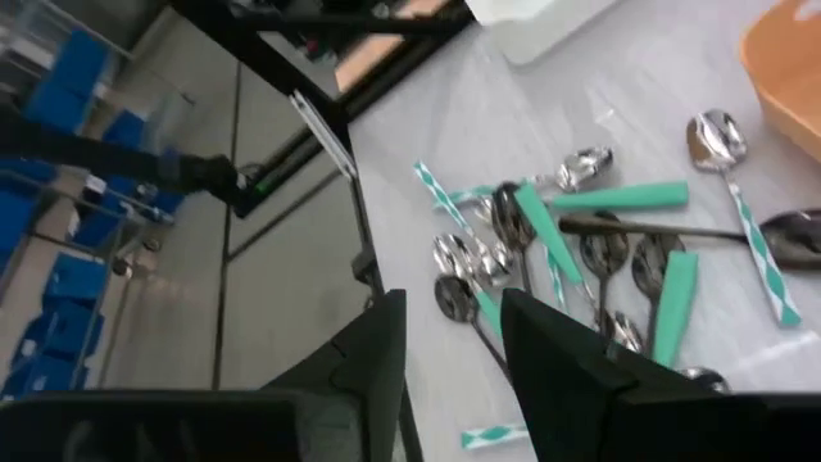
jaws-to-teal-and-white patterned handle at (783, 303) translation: right: 23 cm, then down: 8 cm, then forward: 14 cm
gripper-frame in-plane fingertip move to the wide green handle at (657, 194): right: 19 cm, then down: 3 cm
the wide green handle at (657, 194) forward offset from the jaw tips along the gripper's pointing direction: 24 cm
